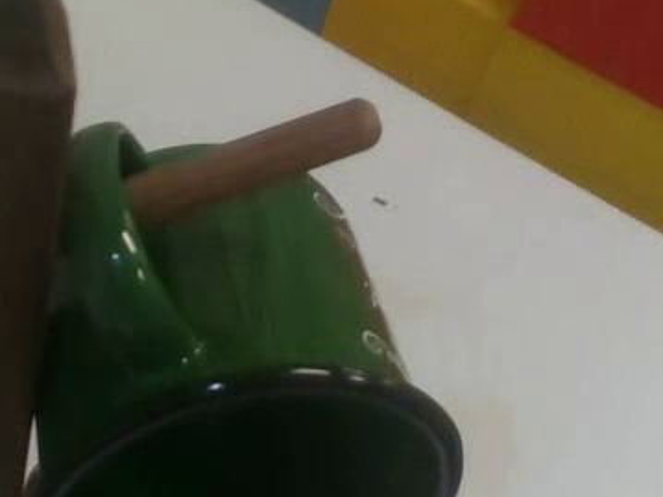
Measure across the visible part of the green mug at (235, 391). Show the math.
True span ≈ 8.2 cm
Edge pixels: (44, 366), (448, 420)
Span in the image = √((448 - 44)² + (420 - 366)²) = 408 px
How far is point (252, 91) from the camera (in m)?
0.65
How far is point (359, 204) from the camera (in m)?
0.62
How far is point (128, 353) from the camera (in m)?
0.21
